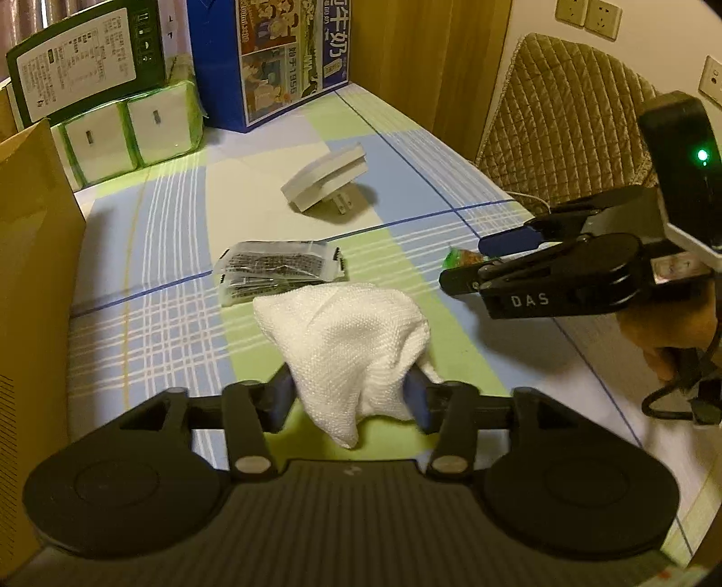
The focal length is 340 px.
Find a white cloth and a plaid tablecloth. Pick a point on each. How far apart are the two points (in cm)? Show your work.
White cloth: pixel (348, 343), depth ≈ 14.0 cm
Plaid tablecloth: pixel (149, 289), depth ≈ 22.7 cm
Offset in the image plane ≈ 15.6 cm
Depth offset = 22.7 - 14.0 = 8.7 cm
Total distance = √(offset in the image plane² + depth offset²) = √(15.6² + 8.7²) = 17.9 cm
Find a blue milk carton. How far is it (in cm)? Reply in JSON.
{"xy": [289, 54], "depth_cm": 39.2}
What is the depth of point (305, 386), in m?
0.133
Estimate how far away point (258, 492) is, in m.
0.052
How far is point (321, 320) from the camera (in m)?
0.140
